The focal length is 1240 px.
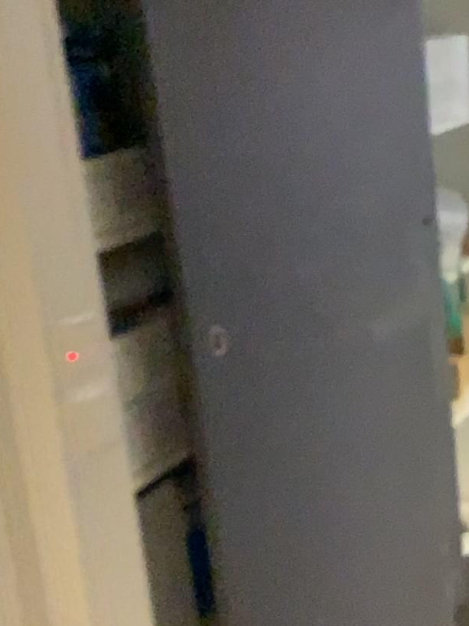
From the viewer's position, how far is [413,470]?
9.60 feet

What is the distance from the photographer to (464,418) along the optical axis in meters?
3.43

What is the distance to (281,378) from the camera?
2338 millimetres

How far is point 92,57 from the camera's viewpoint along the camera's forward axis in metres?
2.03

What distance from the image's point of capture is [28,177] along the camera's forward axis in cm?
150

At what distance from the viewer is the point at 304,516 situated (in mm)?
2415

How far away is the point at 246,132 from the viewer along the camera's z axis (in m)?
2.21

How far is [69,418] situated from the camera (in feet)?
5.18

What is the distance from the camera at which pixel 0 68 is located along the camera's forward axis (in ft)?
4.84
